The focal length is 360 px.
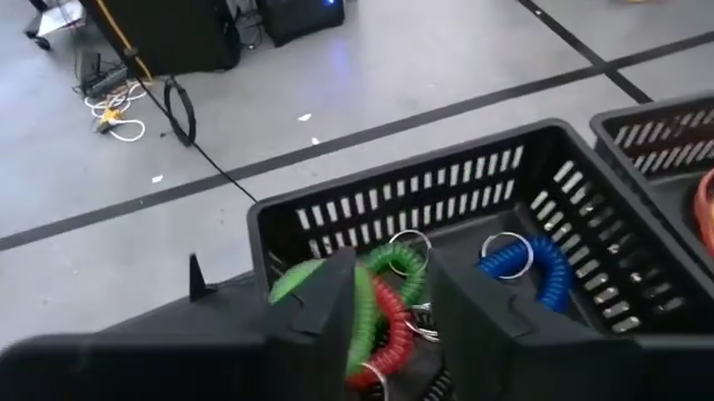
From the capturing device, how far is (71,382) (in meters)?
0.035

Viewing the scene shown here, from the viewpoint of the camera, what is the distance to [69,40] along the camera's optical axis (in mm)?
2302

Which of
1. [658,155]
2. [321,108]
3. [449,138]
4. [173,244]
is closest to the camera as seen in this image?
[658,155]

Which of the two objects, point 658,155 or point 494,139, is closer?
point 494,139

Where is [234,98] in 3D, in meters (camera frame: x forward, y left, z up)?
(1.853, 0.643, 0.544)

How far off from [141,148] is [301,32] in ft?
3.600

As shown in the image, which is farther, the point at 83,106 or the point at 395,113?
the point at 83,106

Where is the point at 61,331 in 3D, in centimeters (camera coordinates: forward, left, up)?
(122.8, 102.3, -43.8)

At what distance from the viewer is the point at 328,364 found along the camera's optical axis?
66mm

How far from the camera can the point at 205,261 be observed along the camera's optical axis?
4.377 ft

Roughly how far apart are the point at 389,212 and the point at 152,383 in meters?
0.147

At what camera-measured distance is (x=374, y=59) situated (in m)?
1.943

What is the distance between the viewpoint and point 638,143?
7.32 inches

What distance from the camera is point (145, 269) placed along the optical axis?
133.8cm

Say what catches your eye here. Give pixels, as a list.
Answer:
- black mesh tray (558, 150)

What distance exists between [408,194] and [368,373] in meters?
0.081

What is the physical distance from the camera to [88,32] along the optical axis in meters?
2.277

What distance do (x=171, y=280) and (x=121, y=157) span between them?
76.0cm
